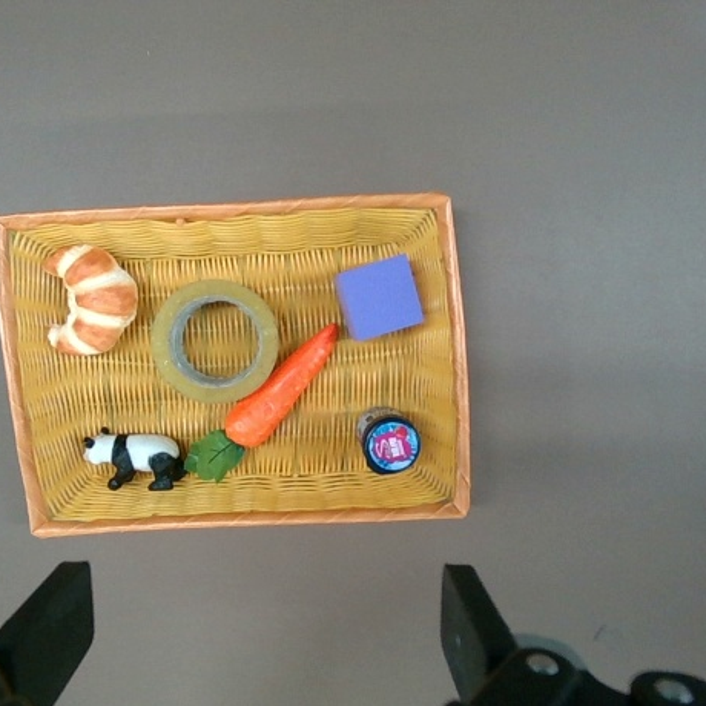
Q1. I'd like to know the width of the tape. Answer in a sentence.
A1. The real-world width of the tape is close to 0.110 m.

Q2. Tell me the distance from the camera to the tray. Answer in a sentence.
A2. The camera sees the tray at a depth of 0.565 m.

